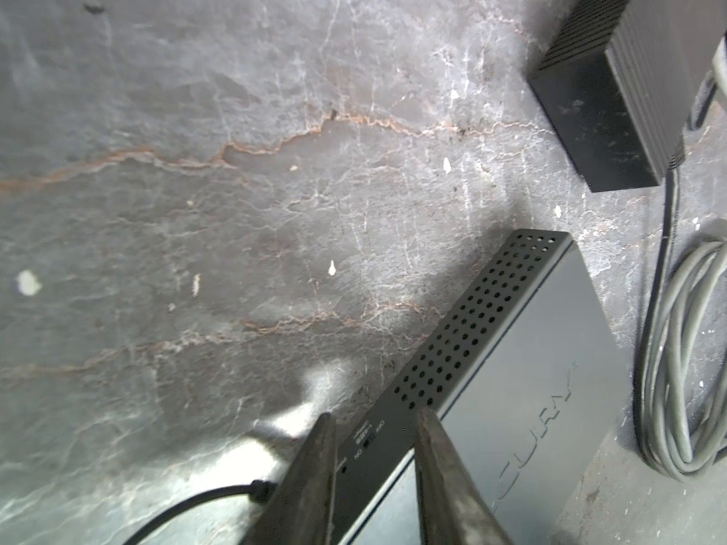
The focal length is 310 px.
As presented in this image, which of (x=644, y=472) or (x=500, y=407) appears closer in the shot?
(x=500, y=407)

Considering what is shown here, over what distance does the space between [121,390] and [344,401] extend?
0.215 ft

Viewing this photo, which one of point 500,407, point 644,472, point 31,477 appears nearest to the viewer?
point 31,477

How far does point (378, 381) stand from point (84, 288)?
9.2cm

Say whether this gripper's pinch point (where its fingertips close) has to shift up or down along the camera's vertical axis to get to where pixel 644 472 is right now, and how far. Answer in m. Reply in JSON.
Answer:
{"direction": "down", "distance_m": 0.102}

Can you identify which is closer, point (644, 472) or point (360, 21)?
point (360, 21)

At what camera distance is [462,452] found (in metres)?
0.104

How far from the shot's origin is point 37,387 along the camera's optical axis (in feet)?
0.254

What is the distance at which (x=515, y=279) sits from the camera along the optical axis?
11.6 centimetres

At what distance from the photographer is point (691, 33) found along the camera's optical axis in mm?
122

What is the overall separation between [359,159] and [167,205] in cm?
5.7

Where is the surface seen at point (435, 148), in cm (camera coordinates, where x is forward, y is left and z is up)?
(11.2, -2.7, 4.4)

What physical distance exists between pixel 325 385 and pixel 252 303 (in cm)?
3.8

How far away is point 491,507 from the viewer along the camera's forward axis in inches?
4.51

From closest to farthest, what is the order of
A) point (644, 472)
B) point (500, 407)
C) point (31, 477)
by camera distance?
point (31, 477)
point (500, 407)
point (644, 472)

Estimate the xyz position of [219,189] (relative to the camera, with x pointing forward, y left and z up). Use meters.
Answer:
(0.085, 0.040, 0.022)

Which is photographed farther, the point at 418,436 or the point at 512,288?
the point at 512,288

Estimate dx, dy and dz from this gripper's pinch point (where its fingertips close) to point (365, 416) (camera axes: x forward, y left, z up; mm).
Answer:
(21, 2, -4)

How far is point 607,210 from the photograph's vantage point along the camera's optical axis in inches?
6.51

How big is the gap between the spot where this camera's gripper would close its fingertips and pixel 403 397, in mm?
21

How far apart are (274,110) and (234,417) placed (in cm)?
8.8

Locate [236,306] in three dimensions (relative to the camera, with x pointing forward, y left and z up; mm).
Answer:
(93, 38, -9)

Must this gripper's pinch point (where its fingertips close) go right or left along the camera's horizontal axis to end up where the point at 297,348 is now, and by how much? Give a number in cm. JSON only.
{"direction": "left", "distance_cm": 2.4}

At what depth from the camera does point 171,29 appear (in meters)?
0.075

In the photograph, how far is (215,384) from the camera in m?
0.094

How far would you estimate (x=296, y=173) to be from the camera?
0.093 metres

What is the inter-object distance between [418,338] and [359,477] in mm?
49
